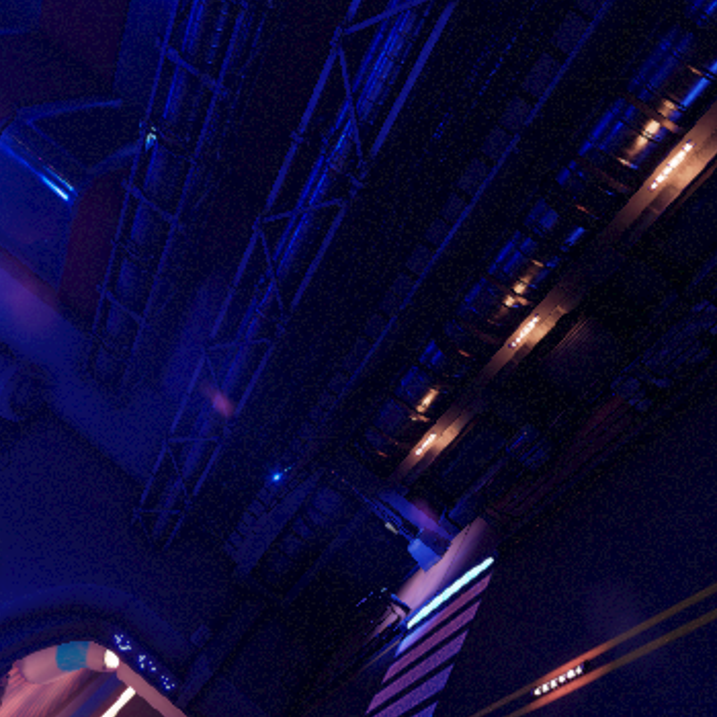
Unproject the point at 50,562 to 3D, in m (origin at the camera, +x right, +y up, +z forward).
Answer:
(-12.91, -8.52, 25.46)

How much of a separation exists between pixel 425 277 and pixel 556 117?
4606 millimetres

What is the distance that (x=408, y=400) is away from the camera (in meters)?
21.2

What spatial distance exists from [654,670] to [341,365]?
48.6ft

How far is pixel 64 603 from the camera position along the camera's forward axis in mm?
26147

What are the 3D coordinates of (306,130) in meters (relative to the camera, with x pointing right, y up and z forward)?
(-1.42, 5.59, 17.46)

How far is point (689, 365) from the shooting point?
46.4 ft

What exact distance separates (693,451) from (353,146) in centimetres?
1045

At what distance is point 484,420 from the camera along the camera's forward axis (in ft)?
66.7

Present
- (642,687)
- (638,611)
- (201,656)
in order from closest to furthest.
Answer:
1. (642,687)
2. (638,611)
3. (201,656)

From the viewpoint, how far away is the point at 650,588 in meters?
9.31

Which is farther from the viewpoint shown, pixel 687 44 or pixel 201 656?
pixel 201 656

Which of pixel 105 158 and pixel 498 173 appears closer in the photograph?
pixel 498 173

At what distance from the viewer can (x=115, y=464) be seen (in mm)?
30394

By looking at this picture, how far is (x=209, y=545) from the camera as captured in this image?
2964 centimetres

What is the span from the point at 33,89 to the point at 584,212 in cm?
2723

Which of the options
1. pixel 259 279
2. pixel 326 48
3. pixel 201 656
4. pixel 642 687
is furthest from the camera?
pixel 326 48

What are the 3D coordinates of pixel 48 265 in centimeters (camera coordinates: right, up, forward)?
(-1521, 436, 3178)

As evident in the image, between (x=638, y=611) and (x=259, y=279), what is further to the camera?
(x=259, y=279)

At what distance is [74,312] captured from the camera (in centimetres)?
3200

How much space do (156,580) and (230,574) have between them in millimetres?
3380

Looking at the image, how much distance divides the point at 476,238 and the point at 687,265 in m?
4.99

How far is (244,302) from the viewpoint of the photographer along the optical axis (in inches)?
1076
